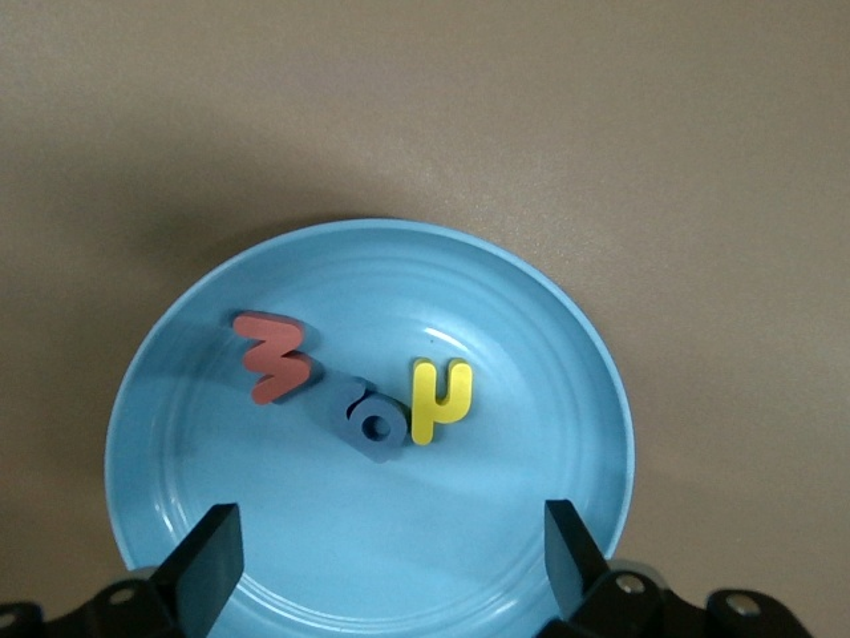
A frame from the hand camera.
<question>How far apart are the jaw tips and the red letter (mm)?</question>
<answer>71</answer>
